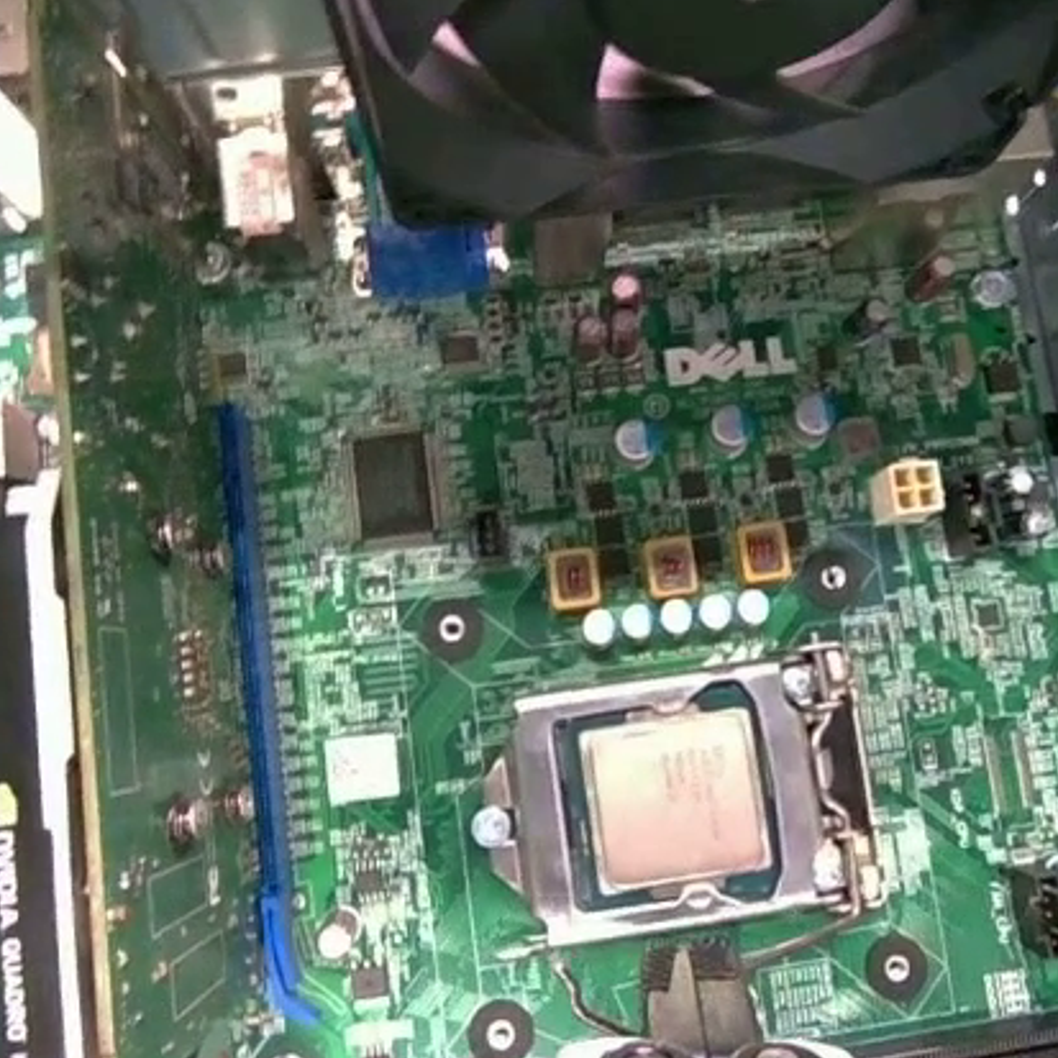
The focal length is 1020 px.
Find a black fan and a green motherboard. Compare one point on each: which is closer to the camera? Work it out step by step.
Black fan: pixel (541, 73), depth ≈ 13.1 cm
Green motherboard: pixel (523, 508), depth ≈ 19.7 cm
Comparison: 13.1 < 19.7
Answer: black fan
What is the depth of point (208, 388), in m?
0.181
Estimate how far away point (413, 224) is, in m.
0.147
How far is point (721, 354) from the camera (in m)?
0.203
